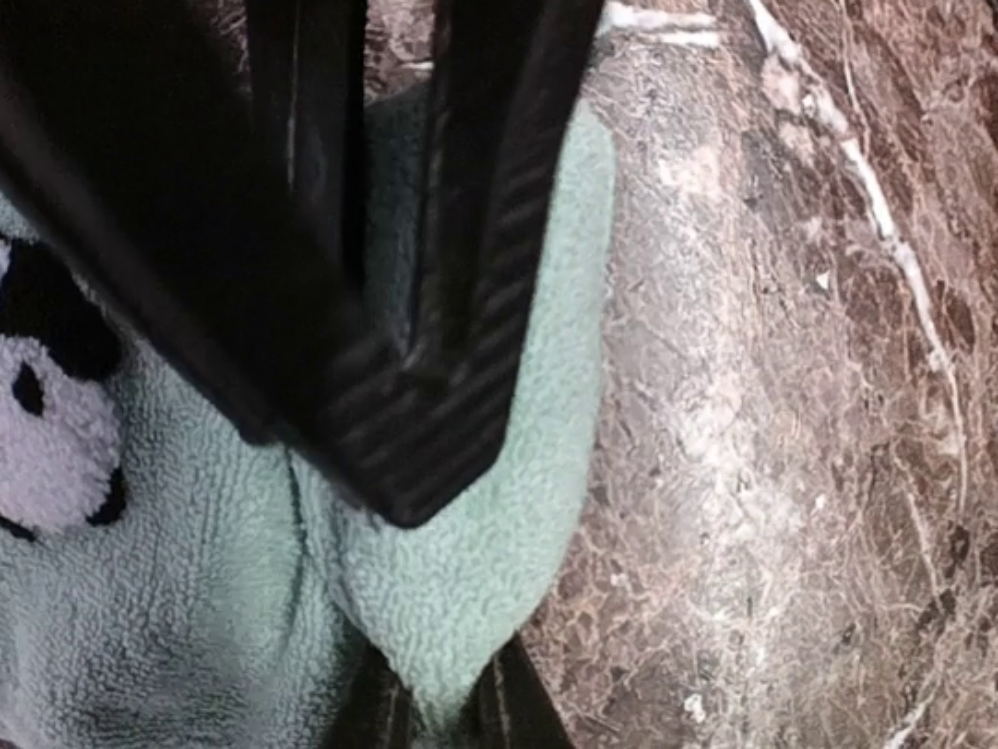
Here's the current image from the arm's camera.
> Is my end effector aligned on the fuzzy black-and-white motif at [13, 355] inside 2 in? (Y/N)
N
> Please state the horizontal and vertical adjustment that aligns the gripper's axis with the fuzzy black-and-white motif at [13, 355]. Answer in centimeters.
left: 7.8 and up: 4.0
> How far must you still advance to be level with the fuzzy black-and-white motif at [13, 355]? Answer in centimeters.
2.2
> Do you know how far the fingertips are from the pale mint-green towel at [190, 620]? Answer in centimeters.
4.2
